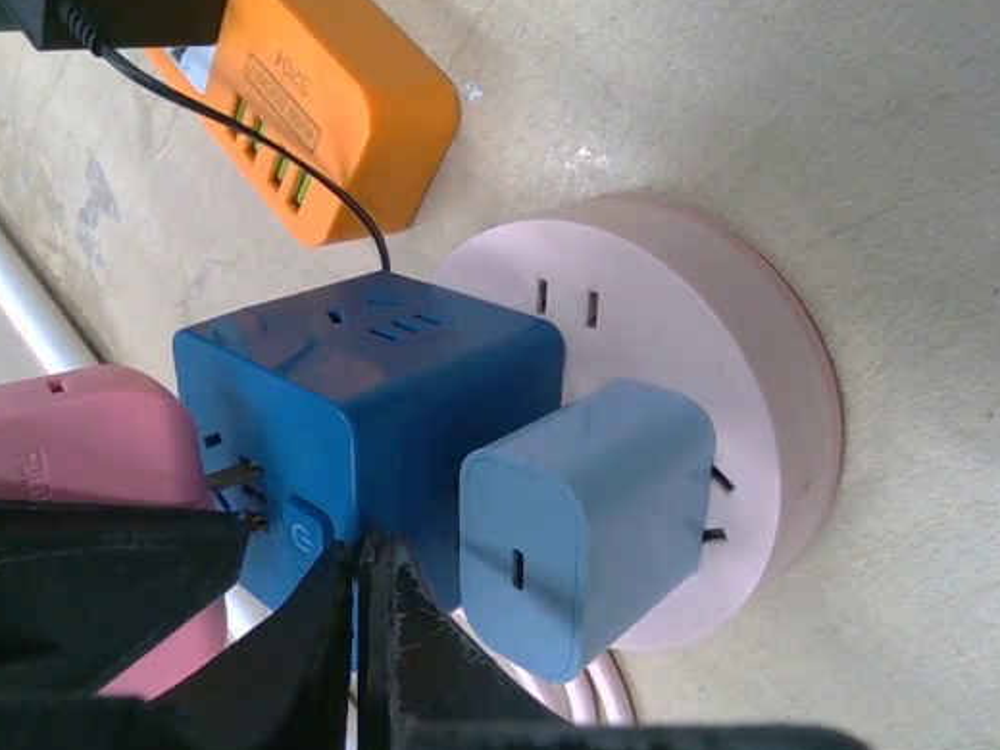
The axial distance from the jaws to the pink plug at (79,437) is 0.8cm.
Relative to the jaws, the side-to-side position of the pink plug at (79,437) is 4.8cm to the left.
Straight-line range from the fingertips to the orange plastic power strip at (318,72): 11.9cm.
